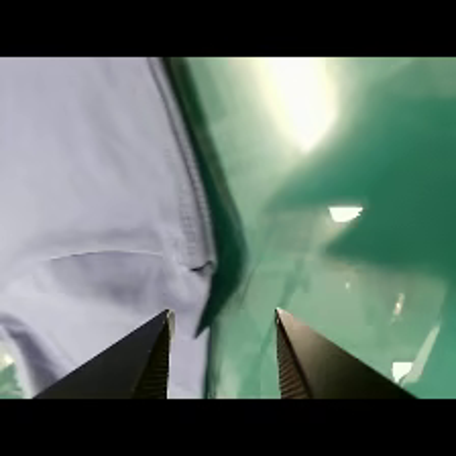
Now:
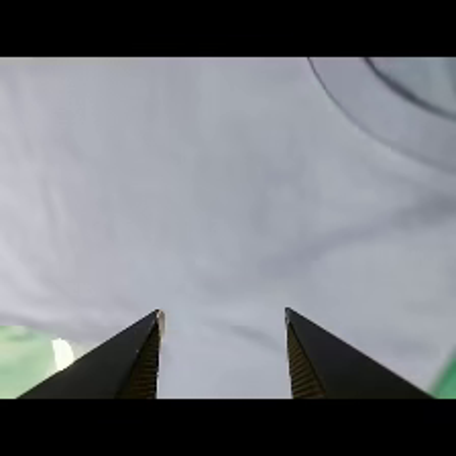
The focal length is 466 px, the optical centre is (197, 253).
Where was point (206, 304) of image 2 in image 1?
[92, 309]
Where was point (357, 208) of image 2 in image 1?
[148, 151]
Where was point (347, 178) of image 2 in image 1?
[119, 118]
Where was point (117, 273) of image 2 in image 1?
[13, 302]
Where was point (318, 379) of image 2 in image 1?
on the gripper
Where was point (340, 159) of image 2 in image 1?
[101, 99]
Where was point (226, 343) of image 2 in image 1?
hidden
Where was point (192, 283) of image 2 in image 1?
[70, 292]
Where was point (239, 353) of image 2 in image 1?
hidden
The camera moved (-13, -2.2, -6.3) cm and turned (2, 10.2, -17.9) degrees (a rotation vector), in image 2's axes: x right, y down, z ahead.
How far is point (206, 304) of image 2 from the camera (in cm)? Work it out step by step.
Same point in image 1: (92, 309)
Lens distortion: small
Corrected for the turn = (92, 309) rotated by (-2, -10.2, 17.9) degrees = (-15, 279)
Disparity in x = -15 - 206 = -221 px
Pixels from centre = -15 - 197 = -212 px
Depth = (focal length × move right - pixels from centre × move ahead) / disparity = (466 × (-13) - (-212) × (-6.3)) / (-221) = (-6058 - 1335.6) / (-221) = -7393.6 / (-221) = 33.5 cm
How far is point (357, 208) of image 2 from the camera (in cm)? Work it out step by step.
Same point in image 1: (148, 151)
Lens distortion: small
Corrected for the turn = (148, 151) rotated by (-2, -10.2, 17.9) degrees = (96, 142)
Disparity in x = 96 - 357 = -261 px
Pixels from centre = 96 - 197 = -101 px
Depth = (focal length × move right - pixels from centre × move ahead) / disparity = (466 × (-13) - (-101) × (-6.3)) / (-261) = (-6058 - 636.3) / (-261) = -6694.3 / (-261) = 25.6 cm
